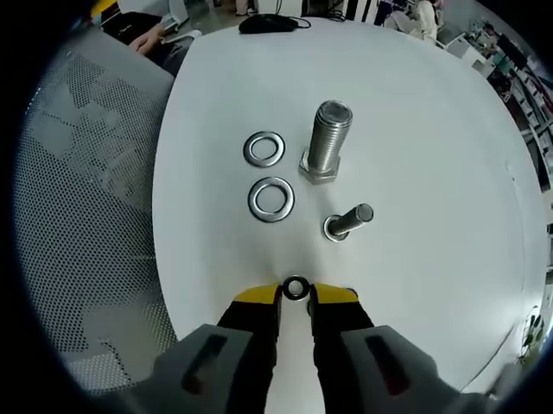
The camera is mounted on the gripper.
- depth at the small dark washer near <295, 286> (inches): 4.9
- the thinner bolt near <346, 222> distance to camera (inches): 3.7
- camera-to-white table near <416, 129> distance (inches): 6.3
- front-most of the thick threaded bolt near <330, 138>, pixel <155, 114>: thick threaded bolt near <330, 138>
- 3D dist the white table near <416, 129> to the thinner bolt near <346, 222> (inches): 6.5
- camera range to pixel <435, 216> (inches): 5.3
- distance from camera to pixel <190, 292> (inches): 4.8
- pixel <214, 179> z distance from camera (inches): 5.8
